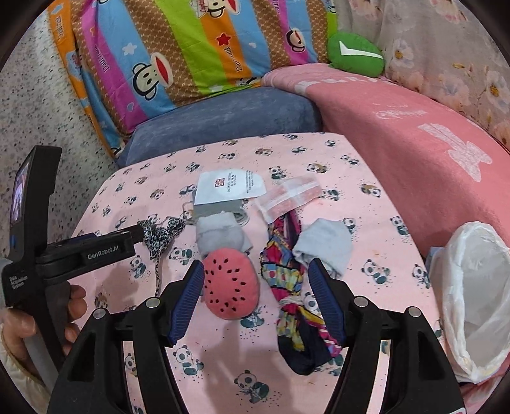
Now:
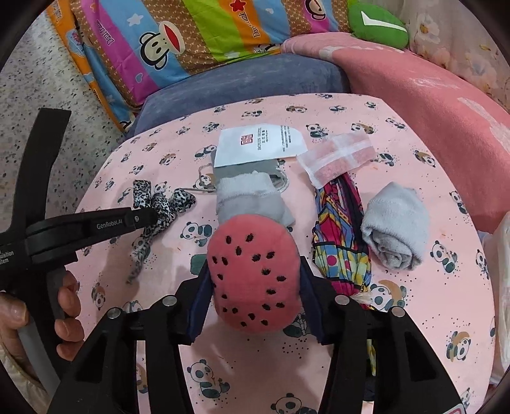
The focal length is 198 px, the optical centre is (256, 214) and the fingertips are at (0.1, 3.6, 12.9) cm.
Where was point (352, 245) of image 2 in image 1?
[288, 263]
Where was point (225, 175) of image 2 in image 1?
[202, 214]
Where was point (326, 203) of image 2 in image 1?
[273, 234]
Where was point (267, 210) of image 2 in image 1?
[232, 239]
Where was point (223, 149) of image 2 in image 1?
[201, 190]
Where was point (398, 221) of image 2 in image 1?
[319, 246]
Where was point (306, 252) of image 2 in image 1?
[258, 269]
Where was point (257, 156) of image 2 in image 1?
[227, 197]
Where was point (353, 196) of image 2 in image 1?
[294, 228]
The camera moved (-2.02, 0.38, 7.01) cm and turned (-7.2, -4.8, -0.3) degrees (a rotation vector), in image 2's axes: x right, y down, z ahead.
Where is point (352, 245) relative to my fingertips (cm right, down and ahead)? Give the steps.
In image 1: (288, 263)
Lens distortion: too large to triangulate
Estimated depth ≈ 13.2 cm
Right of the camera ≈ 7.0 cm
Down from the camera ≈ 2.3 cm
Offset = (right, down, depth) - fingertips = (7.0, 2.3, 13.2) - (0.1, 3.6, 12.9) = (6.9, -1.3, 0.3) cm
Between the fingers? no
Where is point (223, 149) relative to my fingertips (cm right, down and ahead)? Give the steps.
In image 1: (201, 190)
Lens distortion: too large to triangulate
Estimated depth ≈ 24.2 cm
Right of the camera ≈ -4.1 cm
Down from the camera ≈ -8.3 cm
Offset = (right, down, depth) - fingertips = (-4.1, -8.3, 24.2) - (0.1, 3.6, 12.9) = (-4.2, -11.9, 11.3) cm
Between the fingers? no
